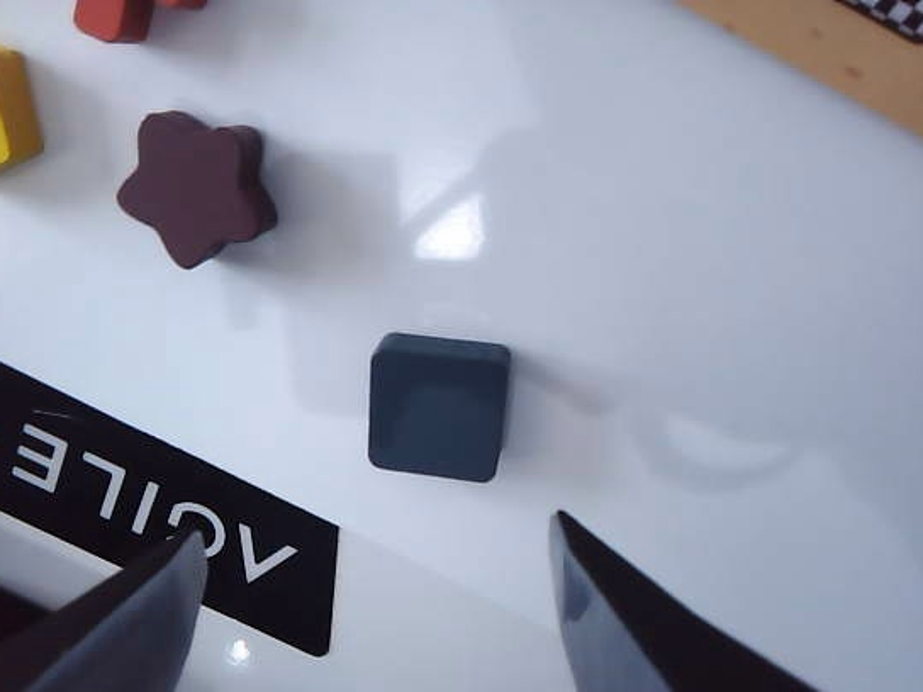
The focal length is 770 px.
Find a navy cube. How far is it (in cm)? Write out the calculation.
Pixel: (438, 390)
Opposite edges: (429, 474), (443, 339)
Size in pixels = sqrt((443 - 429)^2 + (474 - 339)^2) = 136 px
Real size: about 3.2 cm
Depth = focal length * real size / size in pixels = 770 * 3.2 / 136 = 18.1 cm
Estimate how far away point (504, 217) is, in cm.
16.9
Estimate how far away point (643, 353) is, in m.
0.182
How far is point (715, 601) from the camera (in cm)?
21.0
